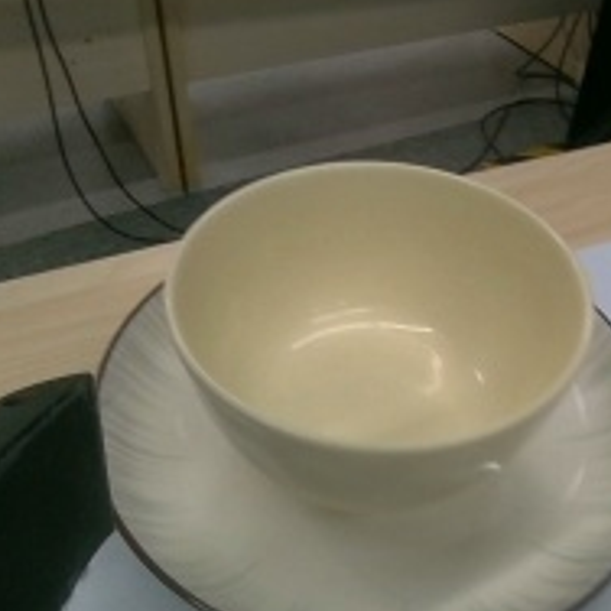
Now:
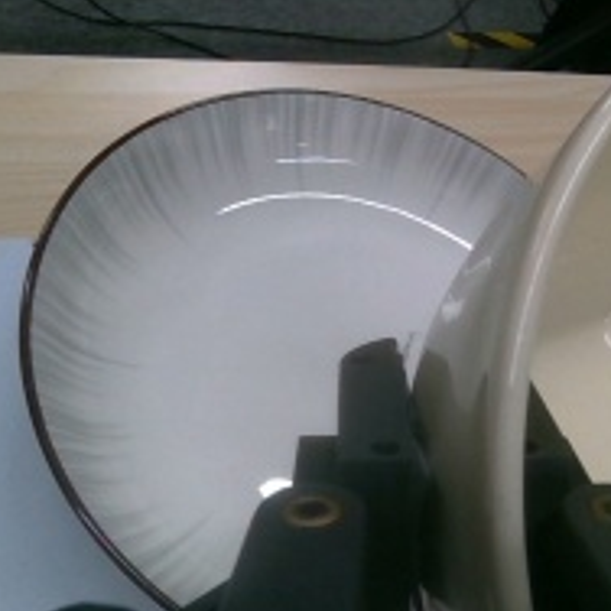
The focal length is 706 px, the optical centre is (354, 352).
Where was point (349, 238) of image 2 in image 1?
[351, 329]
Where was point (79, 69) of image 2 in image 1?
[132, 261]
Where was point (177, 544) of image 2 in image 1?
[230, 582]
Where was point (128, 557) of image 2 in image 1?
[183, 585]
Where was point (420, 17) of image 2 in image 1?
[454, 157]
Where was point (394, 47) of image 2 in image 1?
hidden
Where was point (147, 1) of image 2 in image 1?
hidden
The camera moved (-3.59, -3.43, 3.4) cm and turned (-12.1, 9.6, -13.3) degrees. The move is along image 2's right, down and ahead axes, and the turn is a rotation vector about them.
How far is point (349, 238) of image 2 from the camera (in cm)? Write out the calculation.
In image 1: (351, 329)
Lens distortion: small
Corrected for the turn = (351, 329) rotated by (12.1, -9.6, 13.3) degrees = (254, 162)
Parallax in x = 254 − 349 = -95 px
Pixels from centre = 254 − 354 = -100 px
Depth = (focal length × move right − pixels from centre × move ahead) ÷ parallax = (706 × (-3.59) − (-100) × 3.4) ÷ (-95) = (-2534.54 − (-340)) ÷ (-95) = -2194.54 ÷ (-95) = 23.1 cm
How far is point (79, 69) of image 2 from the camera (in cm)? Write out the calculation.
In image 1: (132, 261)
Lens distortion: small
Corrected for the turn = (132, 261) rotated by (12.1, -9.6, 13.3) degrees = (25, 20)
Parallax in x = 25 − 79 = -54 px
Pixels from centre = 25 − 354 = -329 px
Depth = (focal length × move right − pixels from centre × move ahead) ÷ parallax = (706 × (-3.59) − (-329) × 3.4) ÷ (-54) = (-2534.54 − (-1118.6)) ÷ (-54) = -1415.94 ÷ (-54) = 26.2 cm
